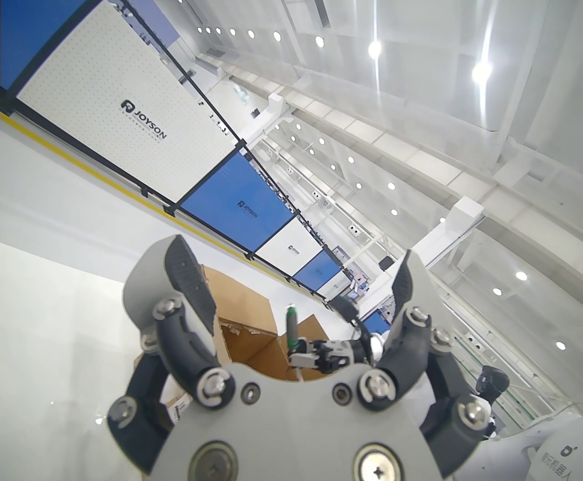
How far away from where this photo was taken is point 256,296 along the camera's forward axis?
642mm

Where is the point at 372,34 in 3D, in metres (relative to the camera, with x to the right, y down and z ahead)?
(1.472, -4.094, 4.080)

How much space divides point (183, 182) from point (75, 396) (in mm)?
2362

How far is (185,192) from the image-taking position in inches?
94.07

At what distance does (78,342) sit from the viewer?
0.349m

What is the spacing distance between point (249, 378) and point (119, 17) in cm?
238.3

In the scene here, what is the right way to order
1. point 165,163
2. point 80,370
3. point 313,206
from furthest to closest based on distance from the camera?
point 313,206 → point 165,163 → point 80,370

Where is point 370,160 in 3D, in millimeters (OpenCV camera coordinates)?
(2068, -2270, 6161)

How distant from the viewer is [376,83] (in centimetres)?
490.9

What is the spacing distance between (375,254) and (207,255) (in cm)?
567.6

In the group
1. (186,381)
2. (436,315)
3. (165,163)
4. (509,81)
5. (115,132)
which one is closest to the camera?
(186,381)

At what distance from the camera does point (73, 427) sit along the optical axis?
266mm

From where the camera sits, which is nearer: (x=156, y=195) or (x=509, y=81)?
(x=156, y=195)

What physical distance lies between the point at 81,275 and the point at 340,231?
6886 millimetres

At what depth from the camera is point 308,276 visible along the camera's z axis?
4.846 m

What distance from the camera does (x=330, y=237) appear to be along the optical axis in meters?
7.020

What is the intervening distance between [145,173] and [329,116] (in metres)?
5.836

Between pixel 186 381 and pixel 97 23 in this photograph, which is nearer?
pixel 186 381

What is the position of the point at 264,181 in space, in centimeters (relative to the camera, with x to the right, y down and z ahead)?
(-42.0, -76.4, 279.7)

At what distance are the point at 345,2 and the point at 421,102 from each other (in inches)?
97.12

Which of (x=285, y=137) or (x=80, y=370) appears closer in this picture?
(x=80, y=370)

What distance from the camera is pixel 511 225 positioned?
4.103 m

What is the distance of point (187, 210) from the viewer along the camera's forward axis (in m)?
2.537
